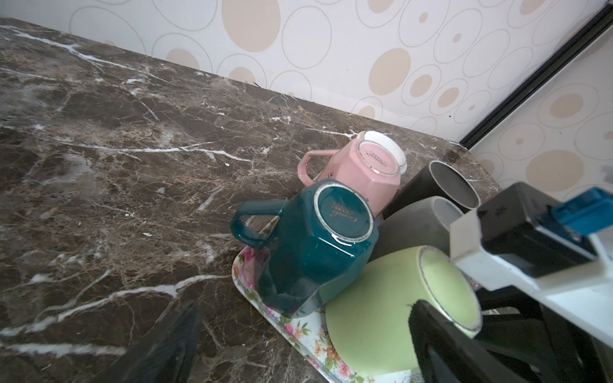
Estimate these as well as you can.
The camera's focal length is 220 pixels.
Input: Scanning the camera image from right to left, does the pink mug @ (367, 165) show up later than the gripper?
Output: no
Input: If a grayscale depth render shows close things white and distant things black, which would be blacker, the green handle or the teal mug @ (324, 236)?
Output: the green handle
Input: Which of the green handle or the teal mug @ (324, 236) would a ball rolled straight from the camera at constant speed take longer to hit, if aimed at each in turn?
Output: the green handle
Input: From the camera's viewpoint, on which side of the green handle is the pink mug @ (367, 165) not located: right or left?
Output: left
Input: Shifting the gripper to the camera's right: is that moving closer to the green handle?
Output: no
